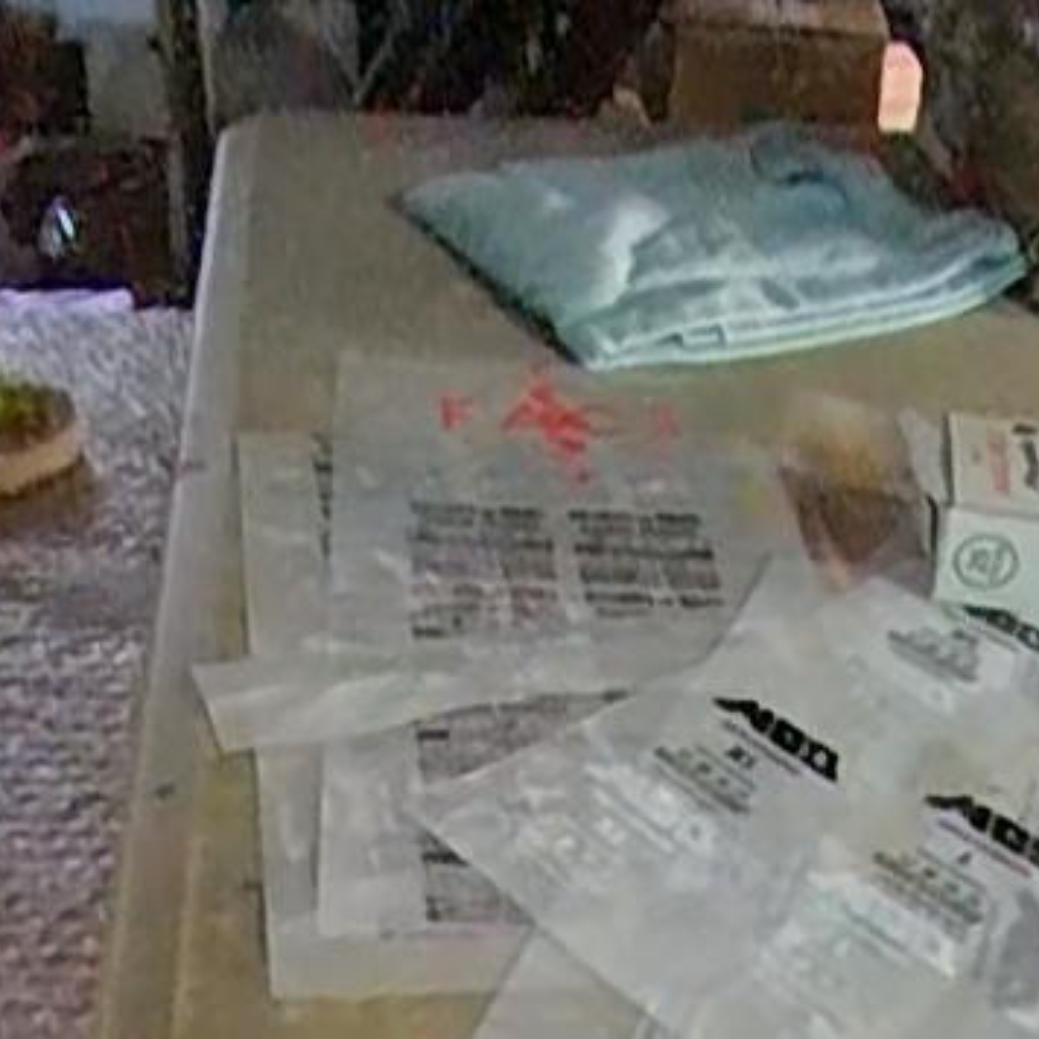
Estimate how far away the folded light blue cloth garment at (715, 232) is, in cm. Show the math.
Opposite edges: (399, 200), (1028, 264)
True size ≈ 28.7 cm
Size in the image = √((1028 − 399)² + (264 − 200)²) = 632 px
Focal length ≈ 1820 px
Distance = focal length × true size / size in the image = 1820 × 28.7 / 632 = 82.6 cm
